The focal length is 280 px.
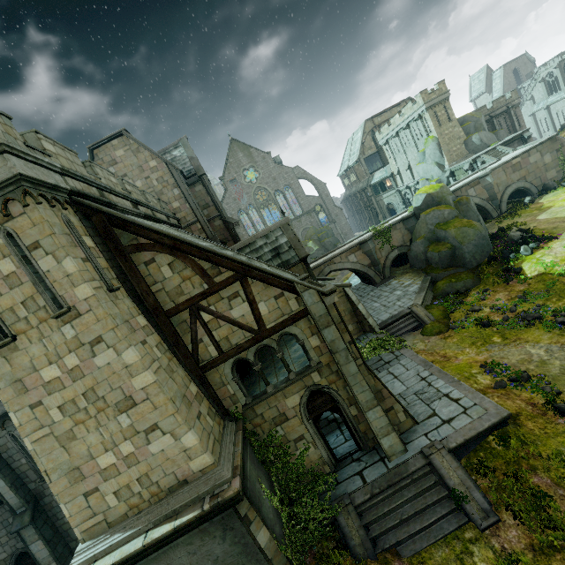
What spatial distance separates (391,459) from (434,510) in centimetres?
184

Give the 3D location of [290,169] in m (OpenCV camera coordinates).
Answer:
(1.77, -23.71, 59.50)

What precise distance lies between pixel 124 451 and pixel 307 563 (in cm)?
724

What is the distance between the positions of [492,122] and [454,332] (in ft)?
138

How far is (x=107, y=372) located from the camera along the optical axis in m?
7.83

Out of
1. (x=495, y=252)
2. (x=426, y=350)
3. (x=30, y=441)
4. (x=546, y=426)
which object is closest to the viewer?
(x=30, y=441)

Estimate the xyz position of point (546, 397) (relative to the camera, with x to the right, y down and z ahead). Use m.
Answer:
(10.40, 4.53, 11.11)

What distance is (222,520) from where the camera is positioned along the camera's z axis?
7984 mm

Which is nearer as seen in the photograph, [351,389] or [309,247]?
[351,389]

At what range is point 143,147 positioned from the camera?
74.9 ft

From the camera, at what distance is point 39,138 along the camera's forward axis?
8.77m

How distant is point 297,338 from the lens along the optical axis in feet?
35.1

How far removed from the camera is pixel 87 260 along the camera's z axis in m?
8.24

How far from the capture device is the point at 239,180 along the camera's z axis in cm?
5853

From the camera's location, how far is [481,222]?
25.8m

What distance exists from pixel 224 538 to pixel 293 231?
685 inches

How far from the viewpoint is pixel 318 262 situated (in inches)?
1203

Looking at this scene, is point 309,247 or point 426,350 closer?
point 426,350

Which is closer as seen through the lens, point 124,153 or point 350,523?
point 350,523

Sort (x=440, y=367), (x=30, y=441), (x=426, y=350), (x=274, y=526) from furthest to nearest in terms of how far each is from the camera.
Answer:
(x=426, y=350) > (x=440, y=367) > (x=274, y=526) > (x=30, y=441)

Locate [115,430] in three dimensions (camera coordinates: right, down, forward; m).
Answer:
(-4.70, 4.15, 7.93)

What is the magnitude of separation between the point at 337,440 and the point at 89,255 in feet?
40.7

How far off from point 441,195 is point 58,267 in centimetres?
2932
